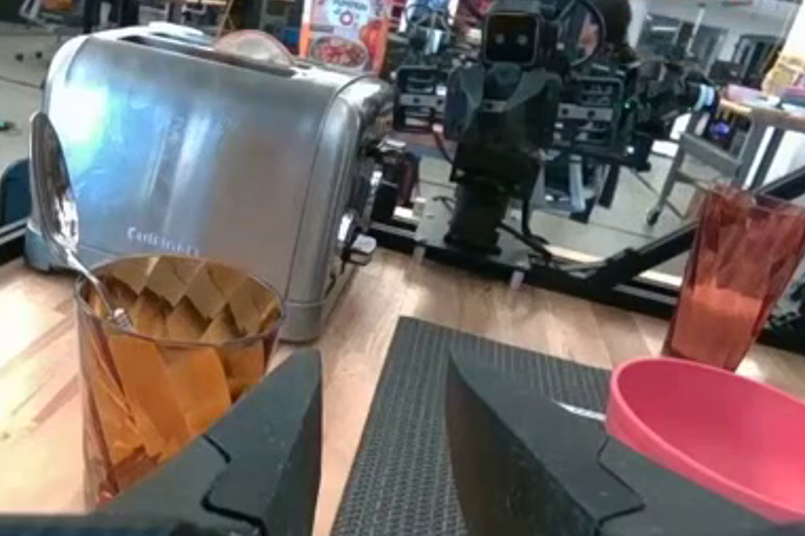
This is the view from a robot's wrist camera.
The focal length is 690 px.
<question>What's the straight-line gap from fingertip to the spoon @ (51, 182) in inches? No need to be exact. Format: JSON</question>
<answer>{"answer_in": 17}</answer>
